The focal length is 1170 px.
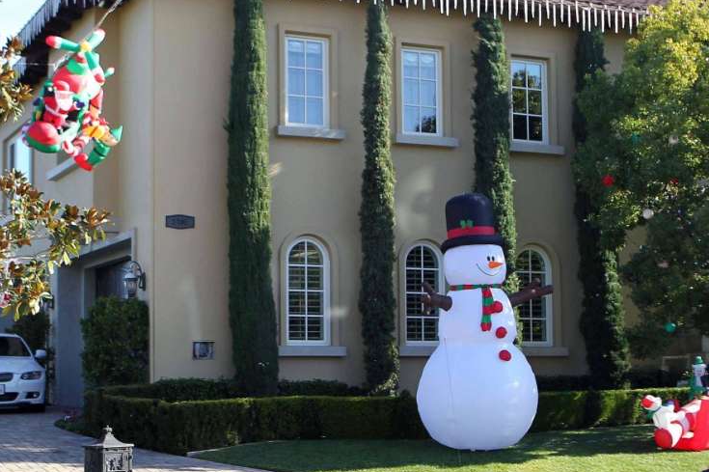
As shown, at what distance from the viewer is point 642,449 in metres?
16.7

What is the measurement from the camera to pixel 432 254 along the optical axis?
2115cm

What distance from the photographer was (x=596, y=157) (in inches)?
750

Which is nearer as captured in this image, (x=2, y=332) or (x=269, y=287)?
(x=269, y=287)

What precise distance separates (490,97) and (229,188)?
5.03 m

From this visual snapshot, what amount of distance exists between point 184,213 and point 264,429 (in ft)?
13.8

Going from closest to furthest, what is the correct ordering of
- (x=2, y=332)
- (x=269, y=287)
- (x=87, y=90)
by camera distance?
1. (x=87, y=90)
2. (x=269, y=287)
3. (x=2, y=332)

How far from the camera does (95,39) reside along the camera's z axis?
14.1m

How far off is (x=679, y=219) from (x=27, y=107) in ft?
53.5

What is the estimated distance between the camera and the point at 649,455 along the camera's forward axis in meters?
16.2

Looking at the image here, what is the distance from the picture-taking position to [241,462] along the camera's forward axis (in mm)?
15449

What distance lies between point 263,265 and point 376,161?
9.02 feet

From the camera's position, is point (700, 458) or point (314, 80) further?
point (314, 80)

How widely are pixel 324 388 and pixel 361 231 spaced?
2.81 m

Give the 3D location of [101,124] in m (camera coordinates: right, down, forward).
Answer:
(-3.32, -1.46, 15.47)

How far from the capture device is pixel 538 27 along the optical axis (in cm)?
2215

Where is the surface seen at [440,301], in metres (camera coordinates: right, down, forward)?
(1.18, 0.90, 16.00)

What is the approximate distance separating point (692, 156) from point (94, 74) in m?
8.92

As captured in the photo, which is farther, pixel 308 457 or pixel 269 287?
pixel 269 287

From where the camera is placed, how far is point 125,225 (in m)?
20.8

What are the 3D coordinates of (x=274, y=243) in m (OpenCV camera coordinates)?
(-1.35, 0.13, 19.84)

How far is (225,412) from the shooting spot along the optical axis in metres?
16.7

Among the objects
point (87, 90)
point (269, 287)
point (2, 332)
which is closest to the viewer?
point (87, 90)
